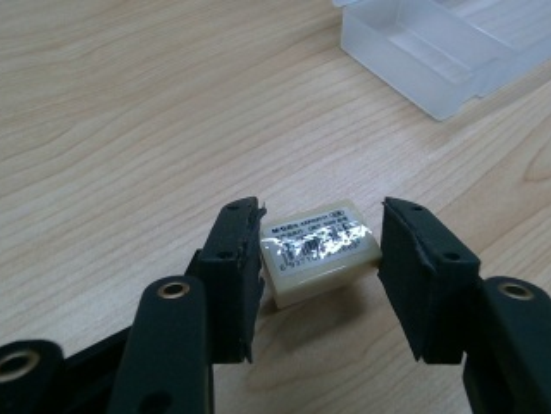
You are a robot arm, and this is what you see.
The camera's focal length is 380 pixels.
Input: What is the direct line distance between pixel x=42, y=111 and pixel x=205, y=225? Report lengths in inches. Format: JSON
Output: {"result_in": 3.9}
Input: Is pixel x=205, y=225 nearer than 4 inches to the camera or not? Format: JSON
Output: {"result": false}
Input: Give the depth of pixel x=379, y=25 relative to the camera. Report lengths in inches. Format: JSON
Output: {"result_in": 7.8}
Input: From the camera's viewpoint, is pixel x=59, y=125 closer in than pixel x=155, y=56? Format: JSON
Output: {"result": true}
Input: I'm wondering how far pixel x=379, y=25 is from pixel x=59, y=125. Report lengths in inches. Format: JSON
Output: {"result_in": 6.5}
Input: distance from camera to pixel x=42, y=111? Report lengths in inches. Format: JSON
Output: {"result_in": 6.6}
